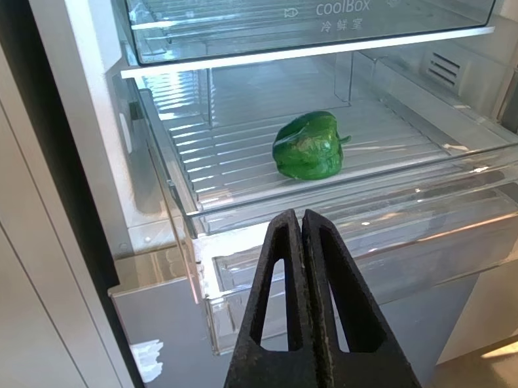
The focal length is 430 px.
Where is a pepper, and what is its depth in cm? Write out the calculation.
Location: (308, 141)
Edge pixels: (300, 178), (320, 111)
Size in pixels = sqrt((320 - 300)^2 + (178 - 111)^2) = 70 px
Physical size ≈ 8.5 cm
Depth = focal length * physical size / size in pixels = 430 * 8.5 / 70 = 52.2 cm
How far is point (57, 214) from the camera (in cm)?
50.6
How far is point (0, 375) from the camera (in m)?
0.631
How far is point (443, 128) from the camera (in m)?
0.637
